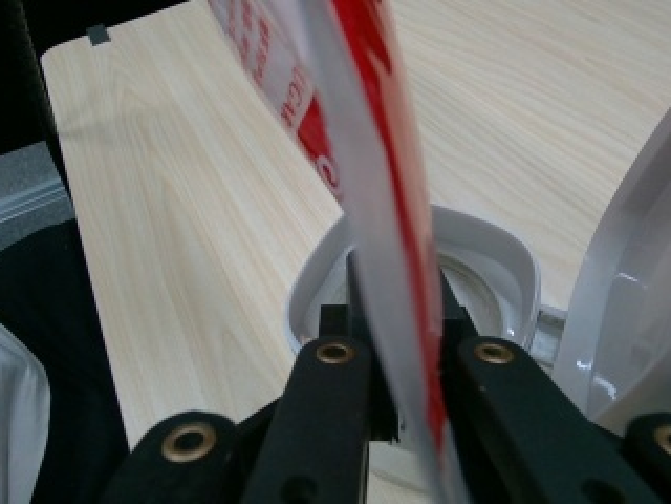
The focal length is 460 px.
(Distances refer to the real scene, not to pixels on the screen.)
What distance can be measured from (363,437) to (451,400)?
0.084 ft

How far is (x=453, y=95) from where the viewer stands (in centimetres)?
37.5

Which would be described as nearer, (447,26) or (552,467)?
(552,467)

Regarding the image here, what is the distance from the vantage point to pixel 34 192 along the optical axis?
1290 mm

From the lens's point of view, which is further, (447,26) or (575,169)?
(447,26)

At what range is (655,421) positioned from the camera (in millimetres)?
57

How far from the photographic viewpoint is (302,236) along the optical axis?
0.302 metres

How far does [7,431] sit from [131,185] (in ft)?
0.601

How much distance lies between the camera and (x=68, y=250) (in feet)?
1.395

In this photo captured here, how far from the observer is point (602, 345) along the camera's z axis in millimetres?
127

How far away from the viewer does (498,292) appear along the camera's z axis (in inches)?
6.33

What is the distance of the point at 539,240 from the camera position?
0.275 metres

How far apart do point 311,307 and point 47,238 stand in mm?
395

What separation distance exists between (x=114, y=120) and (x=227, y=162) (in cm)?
13.8

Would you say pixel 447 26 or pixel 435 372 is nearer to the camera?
pixel 435 372

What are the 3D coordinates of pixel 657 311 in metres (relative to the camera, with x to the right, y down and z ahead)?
(0.085, 0.016, 0.117)

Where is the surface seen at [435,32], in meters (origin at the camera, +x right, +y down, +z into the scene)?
(0.097, -0.214, 0.441)
